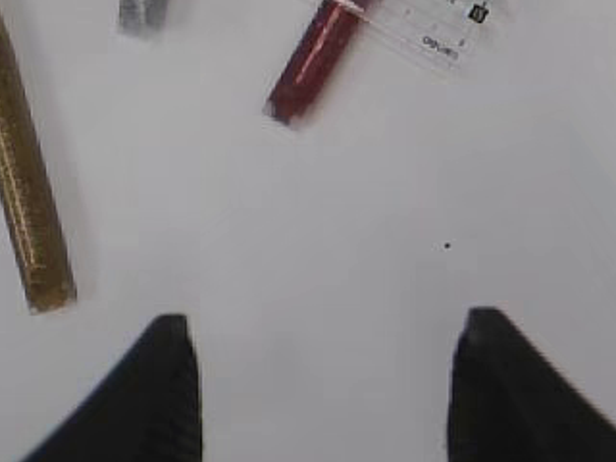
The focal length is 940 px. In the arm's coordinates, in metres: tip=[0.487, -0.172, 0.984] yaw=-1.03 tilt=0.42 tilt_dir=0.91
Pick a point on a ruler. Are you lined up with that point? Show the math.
Ruler: at (432, 8)
Going straight down, the gripper lands at: (402, 195)
Gap right in the picture ≈ 0.010 m
Gap up in the picture ≈ 0.062 m
Picture right, in the arm's axes = (cos(yaw), sin(yaw)) = (cos(-1.03), sin(-1.03)) = (0.515, -0.857)
Picture up, in the arm's axes = (-sin(yaw), cos(yaw)) = (0.857, 0.515)
Move = gap right * picture right + gap up * picture up = 0.010 * (0.515, -0.857) + 0.062 * (0.857, 0.515) = (0.058, 0.023) m
New position = tip + move = (0.487, -0.172) + (0.058, 0.023) = (0.545, -0.149) m
Length of the move = sqrt(0.058^2 + 0.023^2) = 0.062 m
Lined up (within 0.02 m)? 0.062 >= 0.02, so no
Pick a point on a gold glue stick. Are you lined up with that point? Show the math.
Gold glue stick: at (4, 114)
Going straight down, the gripper lands at: (402, 195)
Gap right in the picture ≈ -0.136 m
Gap up in the picture ≈ 0.028 m
Picture right, in the arm's axes = (cos(yaw), sin(yaw)) = (cos(-1.03), sin(-1.03)) = (0.515, -0.857)
Picture up, in the arm's axes = (-sin(yaw), cos(yaw)) = (0.857, 0.515)
Move = gap right * picture right + gap up * picture up = -0.136 * (0.515, -0.857) + 0.028 * (0.857, 0.515) = (-0.046, 0.131) m
New position = tip + move = (0.487, -0.172) + (-0.046, 0.131) = (0.441, -0.041) m
Length of the move = sqrt((-0.046)^2 + 0.131^2) = 0.139 m
Lined up (within 0.02 m)? 0.139 >= 0.02, so no
